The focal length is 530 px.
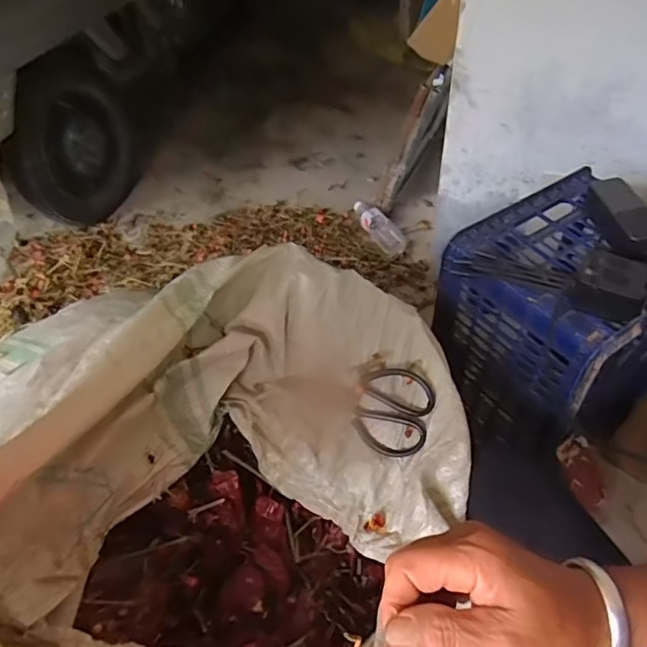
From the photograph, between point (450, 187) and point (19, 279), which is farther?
point (19, 279)

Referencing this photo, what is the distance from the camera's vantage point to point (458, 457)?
0.610 meters

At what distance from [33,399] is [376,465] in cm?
43.2

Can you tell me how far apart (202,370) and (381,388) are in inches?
8.70

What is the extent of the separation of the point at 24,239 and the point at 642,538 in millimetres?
1686

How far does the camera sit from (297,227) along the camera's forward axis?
4.944 ft

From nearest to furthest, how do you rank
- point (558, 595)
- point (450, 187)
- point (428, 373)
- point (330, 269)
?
point (558, 595), point (428, 373), point (330, 269), point (450, 187)

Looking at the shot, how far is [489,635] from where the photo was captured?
0.255 meters

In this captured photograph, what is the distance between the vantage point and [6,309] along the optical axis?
129.5cm

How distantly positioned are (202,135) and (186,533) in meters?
1.935

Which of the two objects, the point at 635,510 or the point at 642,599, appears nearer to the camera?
the point at 642,599

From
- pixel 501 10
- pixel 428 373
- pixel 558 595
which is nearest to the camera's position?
pixel 558 595

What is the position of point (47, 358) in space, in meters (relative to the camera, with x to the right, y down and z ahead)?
(-0.358, 0.046, 0.720)

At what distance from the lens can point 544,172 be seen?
1.095 meters

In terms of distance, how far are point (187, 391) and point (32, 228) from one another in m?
1.231

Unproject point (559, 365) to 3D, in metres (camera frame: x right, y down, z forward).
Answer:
(0.324, 0.058, 0.700)

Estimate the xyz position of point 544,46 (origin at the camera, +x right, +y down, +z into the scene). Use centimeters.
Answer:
(38.8, -48.3, 90.8)

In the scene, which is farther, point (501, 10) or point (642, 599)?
point (501, 10)

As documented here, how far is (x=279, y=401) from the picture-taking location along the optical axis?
682mm

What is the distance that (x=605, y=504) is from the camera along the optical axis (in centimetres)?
92.9

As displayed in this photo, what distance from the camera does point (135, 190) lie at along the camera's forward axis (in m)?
1.683

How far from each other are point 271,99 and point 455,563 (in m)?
1.980

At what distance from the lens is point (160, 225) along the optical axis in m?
1.581
